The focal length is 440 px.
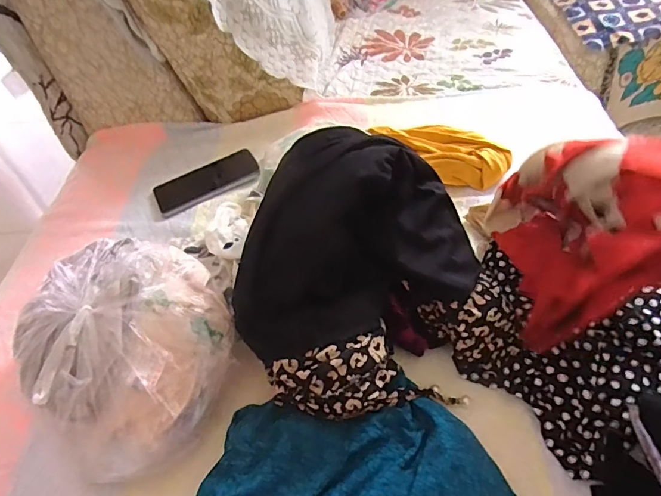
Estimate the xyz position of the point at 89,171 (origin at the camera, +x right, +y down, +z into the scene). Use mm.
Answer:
(-400, -127, 744)

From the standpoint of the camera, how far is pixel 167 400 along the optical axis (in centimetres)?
39.6

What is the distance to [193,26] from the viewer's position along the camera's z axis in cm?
68.8

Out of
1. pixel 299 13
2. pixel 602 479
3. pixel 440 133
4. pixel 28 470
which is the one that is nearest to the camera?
pixel 602 479

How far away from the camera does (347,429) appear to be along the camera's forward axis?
40.5cm

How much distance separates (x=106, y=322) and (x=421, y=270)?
30.1 cm

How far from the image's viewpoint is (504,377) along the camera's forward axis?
0.429 meters

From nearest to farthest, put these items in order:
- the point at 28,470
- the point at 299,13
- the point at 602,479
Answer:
1. the point at 602,479
2. the point at 28,470
3. the point at 299,13

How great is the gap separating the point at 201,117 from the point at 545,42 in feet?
2.455

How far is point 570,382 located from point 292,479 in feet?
0.896

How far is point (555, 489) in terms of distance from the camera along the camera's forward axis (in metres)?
0.379

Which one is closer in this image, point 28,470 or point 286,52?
point 28,470

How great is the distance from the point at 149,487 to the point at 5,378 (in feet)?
0.764

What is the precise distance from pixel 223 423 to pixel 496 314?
0.285 m

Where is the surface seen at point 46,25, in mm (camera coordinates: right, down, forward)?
(-451, -354, 714)

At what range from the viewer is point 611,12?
3.212 feet

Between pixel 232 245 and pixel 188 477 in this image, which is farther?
pixel 232 245

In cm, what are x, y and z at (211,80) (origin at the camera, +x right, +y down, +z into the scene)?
(-19.9, -28.2, 74.2)

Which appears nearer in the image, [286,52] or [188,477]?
[188,477]

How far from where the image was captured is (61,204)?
689 millimetres

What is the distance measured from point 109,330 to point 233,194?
12.13 inches

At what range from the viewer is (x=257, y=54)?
71.3cm

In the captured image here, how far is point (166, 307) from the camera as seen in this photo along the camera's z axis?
42.6cm
